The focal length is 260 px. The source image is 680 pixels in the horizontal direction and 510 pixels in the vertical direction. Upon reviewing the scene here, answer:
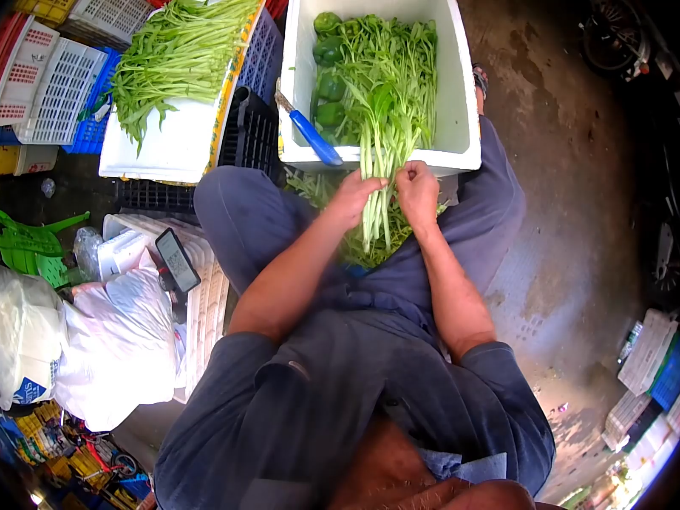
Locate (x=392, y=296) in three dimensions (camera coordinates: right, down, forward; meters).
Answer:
(0.093, 0.074, 0.450)

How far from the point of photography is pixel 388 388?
22.9cm

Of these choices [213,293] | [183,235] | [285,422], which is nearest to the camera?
[285,422]

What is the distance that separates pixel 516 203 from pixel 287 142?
491mm

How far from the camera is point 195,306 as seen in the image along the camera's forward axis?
25.34 inches

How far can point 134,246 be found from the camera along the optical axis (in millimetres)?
597

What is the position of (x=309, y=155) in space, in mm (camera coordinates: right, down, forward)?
(-63, -207, 510)

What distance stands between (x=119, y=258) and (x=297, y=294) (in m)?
0.628

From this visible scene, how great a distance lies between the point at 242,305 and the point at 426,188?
34.9cm

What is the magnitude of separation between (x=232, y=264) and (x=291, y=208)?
6.20 inches

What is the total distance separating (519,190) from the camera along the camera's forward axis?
433 millimetres

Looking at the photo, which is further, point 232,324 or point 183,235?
point 183,235

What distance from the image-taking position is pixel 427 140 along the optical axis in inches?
27.43

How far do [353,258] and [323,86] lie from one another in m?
0.519

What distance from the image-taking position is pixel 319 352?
0.285 metres

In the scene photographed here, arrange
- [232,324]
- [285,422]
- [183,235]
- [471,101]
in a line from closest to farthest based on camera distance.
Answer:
[285,422] → [232,324] → [471,101] → [183,235]

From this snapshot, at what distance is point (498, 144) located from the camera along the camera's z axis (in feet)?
1.747

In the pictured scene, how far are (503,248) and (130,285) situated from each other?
930 millimetres

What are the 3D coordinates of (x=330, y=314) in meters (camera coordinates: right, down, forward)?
(-0.014, 0.089, 0.383)

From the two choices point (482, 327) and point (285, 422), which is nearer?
point (285, 422)

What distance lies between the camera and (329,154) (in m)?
0.493

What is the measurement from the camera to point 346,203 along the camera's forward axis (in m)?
0.451

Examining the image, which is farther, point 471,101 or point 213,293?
point 213,293
